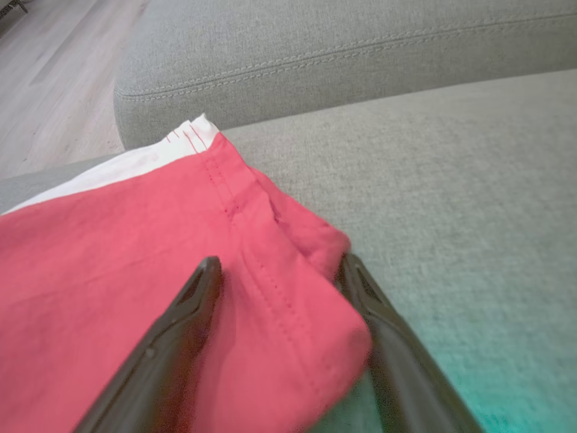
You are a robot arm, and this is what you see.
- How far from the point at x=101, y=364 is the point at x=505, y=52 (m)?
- 0.35 meters.
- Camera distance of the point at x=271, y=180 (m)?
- 0.13 meters.
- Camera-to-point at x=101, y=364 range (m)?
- 0.09 meters.
